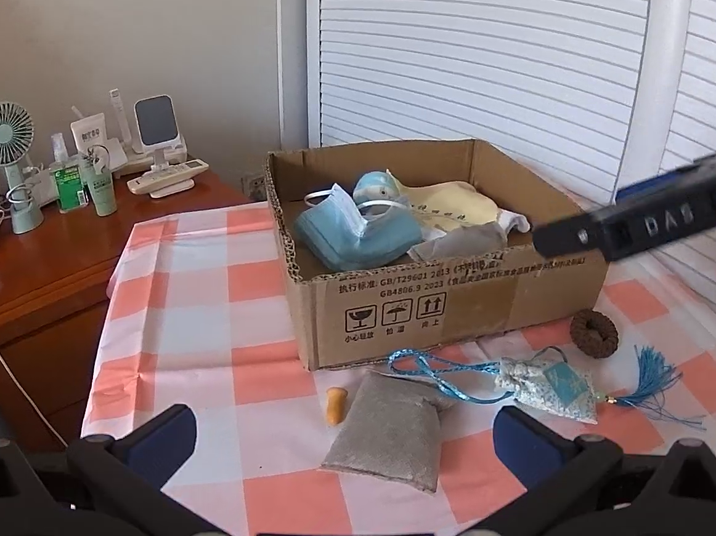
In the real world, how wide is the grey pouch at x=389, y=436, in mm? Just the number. 57
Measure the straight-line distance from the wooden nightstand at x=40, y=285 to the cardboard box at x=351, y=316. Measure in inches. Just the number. 17.0
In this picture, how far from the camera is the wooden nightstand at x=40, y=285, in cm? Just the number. 48.1
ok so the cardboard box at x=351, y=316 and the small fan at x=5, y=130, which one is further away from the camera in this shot small fan
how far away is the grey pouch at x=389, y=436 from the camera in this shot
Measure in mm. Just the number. 248
